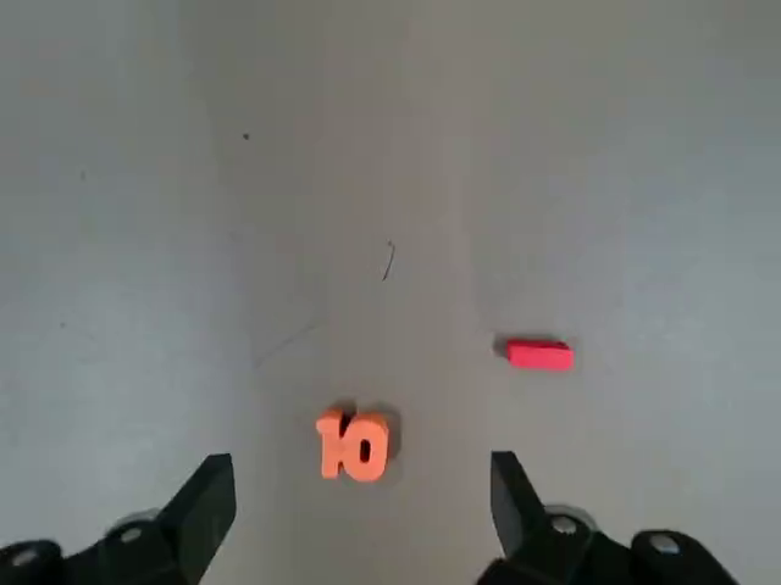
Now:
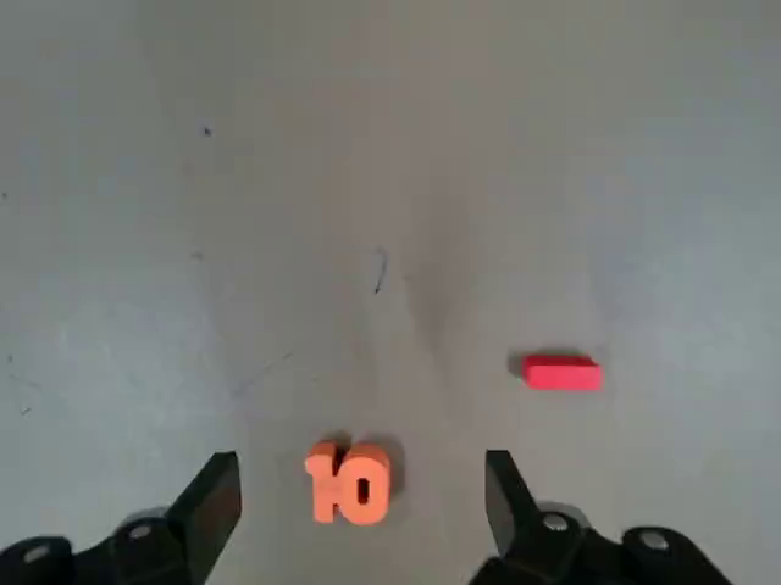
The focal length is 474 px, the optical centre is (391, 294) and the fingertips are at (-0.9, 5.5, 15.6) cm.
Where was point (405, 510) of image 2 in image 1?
[401, 468]
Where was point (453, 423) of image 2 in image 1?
[445, 395]
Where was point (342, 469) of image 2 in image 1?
[348, 431]
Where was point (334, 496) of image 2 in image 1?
[340, 455]
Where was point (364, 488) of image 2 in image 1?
[366, 449]
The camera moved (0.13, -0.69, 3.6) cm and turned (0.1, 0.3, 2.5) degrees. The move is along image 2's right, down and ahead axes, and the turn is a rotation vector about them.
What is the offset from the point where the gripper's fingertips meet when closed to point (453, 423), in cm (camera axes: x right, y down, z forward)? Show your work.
Same point in image 1: (445, 395)
Lens distortion: small
With the camera's turn undone = (445, 395) rotated by (-0.1, -0.3, -2.5) degrees = (447, 393)
Parallax in y = 393 − 423 = -30 px
Pixels from centre = 393 − 294 = 99 px
Depth = (focal length × move down − pixels from centre × move ahead) ÷ parallax = (474 × (-0.69) − 99 × 3.6) ÷ (-30) = (-327.06 − 356.4) ÷ (-30) = -683.46 ÷ (-30) = 22.8 cm
Right of the camera = (x − centre x) × depth ÷ focal length = (453 − 391) × 22.8 ÷ 474 = 3.0 cm
Down from the camera = (y − centre y) × depth ÷ focal length = (423 − 294) × 22.8 ÷ 474 = 6.2 cm
From the fingertips = (right, down, depth) − fingertips = (3.0, 6.2, 22.8) − (-0.9, 5.5, 15.6) = (3.9, 0.7, 7.2) cm
Between the fingers? no
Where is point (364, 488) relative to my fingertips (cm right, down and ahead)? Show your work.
Same point in image 1: (366, 449)
Lens distortion: small
With the camera's turn undone = (366, 449) rotated by (-0.1, -0.3, -2.5) degrees = (370, 451)
Parallax in y = 451 − 488 = -37 px
Pixels from centre = 451 − 294 = 157 px
Depth = (focal length × move down − pixels from centre × move ahead) ÷ parallax = (474 × (-0.69) − 157 × 3.6) ÷ (-37) = (-327.06 − 565.2) ÷ (-37) = -892.26 ÷ (-37) = 24.1 cm
Right of the camera = (x − centre x) × depth ÷ focal length = (364 − 391) × 24.1 ÷ 474 = -1.4 cm
Down from the camera = (y − centre y) × depth ÷ focal length = (488 − 294) × 24.1 ÷ 474 = 9.9 cm
From the fingertips = (right, down, depth) − fingertips = (-1.4, 9.9, 24.1) − (-0.9, 5.5, 15.6) = (-0.5, 4.4, 8.5) cm
Between the fingers? no
